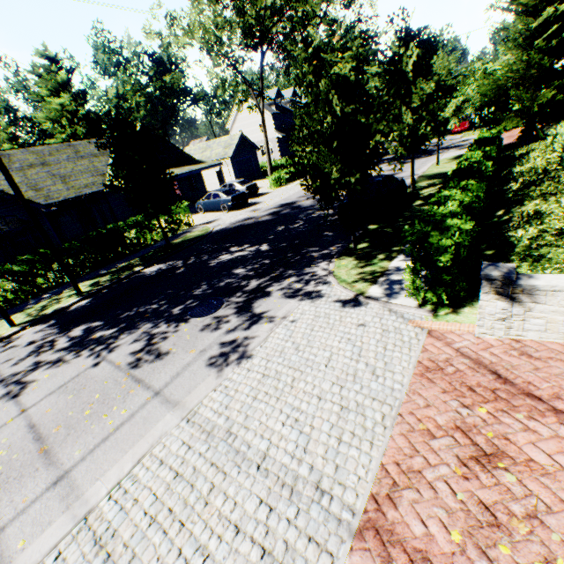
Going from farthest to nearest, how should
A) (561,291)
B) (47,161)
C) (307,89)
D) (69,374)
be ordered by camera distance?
1. (47,161)
2. (307,89)
3. (69,374)
4. (561,291)

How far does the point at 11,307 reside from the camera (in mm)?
12391

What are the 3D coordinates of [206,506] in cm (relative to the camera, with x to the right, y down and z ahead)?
(-99, 296, 372)

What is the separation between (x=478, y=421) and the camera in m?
3.86

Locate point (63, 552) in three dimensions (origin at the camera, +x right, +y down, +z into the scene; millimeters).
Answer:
(-2811, 3481, 3635)

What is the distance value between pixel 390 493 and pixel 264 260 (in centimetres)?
873

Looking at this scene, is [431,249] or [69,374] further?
[69,374]

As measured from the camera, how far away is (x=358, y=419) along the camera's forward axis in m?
4.40

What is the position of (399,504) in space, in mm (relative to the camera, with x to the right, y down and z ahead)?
(1383, 2615, 3314)

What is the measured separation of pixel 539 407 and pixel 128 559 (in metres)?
5.54

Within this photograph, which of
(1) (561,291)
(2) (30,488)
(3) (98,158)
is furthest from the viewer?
(3) (98,158)

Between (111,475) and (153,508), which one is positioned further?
(111,475)

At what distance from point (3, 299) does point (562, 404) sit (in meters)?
18.7

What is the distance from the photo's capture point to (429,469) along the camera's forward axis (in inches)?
139

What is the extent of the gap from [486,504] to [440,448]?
0.70 m

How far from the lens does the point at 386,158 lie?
29453mm

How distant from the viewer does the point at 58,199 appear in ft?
69.8

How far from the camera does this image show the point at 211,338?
23.5 ft

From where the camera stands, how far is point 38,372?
753cm

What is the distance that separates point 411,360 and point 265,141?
1037 inches

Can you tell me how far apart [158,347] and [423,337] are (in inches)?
249

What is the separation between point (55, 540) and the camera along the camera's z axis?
3.78 meters

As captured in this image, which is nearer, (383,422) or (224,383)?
(383,422)
